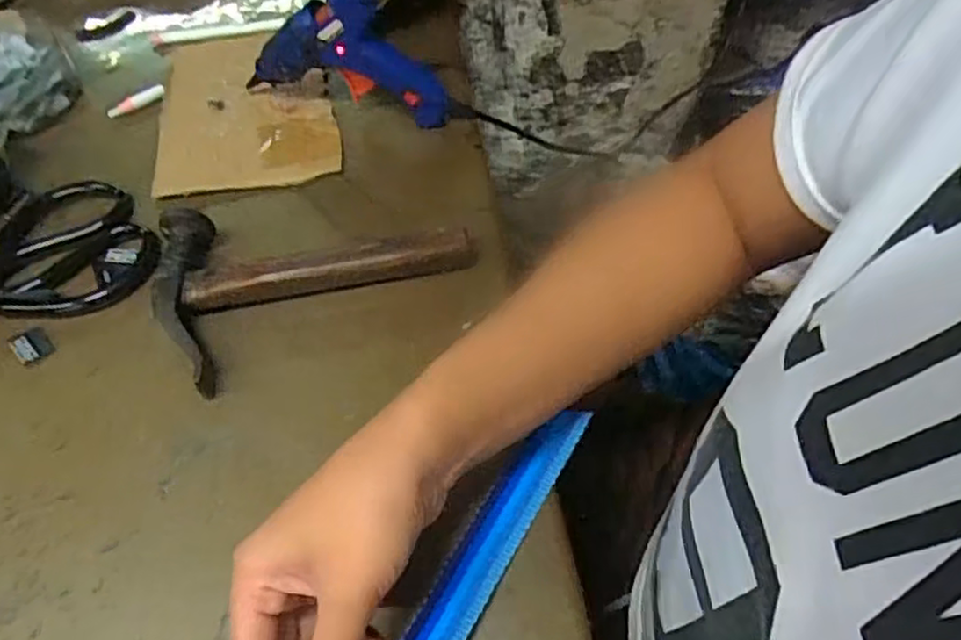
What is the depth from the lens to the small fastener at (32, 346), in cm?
41.0
